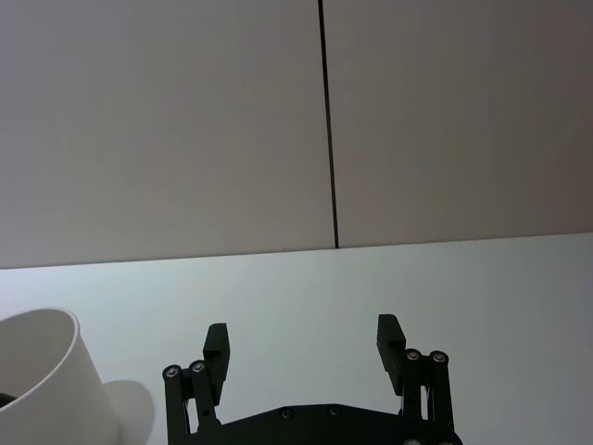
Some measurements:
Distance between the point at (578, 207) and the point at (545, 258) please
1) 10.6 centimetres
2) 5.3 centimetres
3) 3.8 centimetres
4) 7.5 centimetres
4
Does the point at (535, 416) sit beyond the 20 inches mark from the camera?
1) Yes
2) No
2
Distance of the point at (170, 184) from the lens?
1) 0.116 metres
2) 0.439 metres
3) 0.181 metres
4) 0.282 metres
2
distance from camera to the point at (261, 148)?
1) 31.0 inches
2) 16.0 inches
2
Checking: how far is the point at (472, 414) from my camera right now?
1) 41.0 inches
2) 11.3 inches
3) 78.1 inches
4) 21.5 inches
2
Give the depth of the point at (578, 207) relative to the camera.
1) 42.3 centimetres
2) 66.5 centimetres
1
